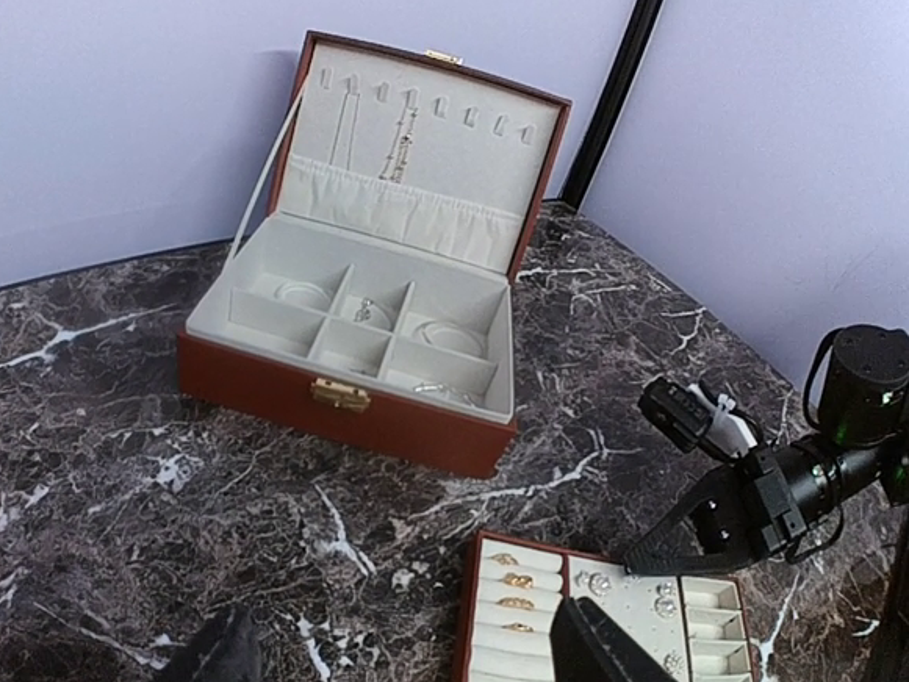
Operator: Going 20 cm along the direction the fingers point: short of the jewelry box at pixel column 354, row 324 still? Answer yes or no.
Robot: yes
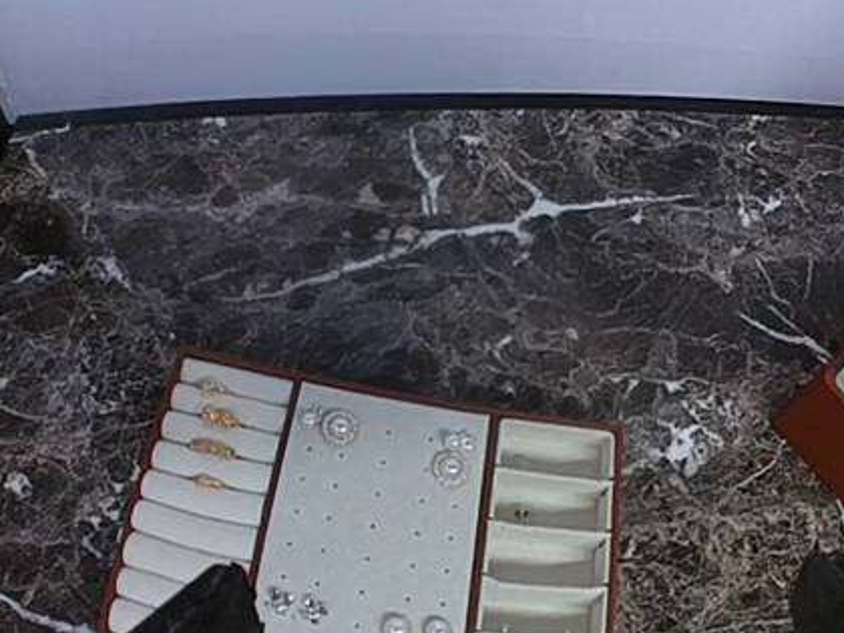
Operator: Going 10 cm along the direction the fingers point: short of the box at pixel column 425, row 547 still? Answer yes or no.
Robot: yes
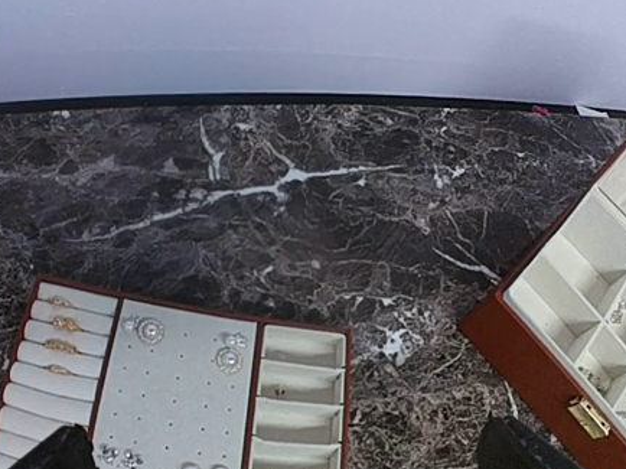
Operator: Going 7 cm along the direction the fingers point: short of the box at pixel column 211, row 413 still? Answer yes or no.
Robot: yes
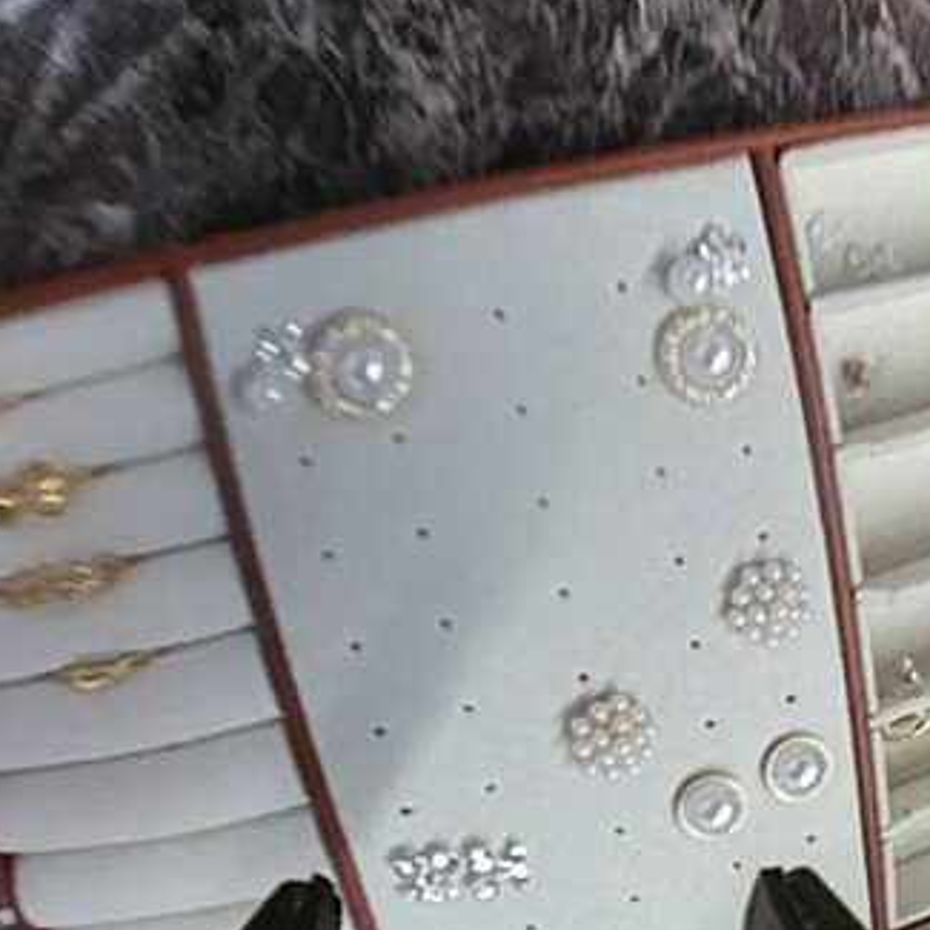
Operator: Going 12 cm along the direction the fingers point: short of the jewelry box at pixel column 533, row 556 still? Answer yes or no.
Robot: no
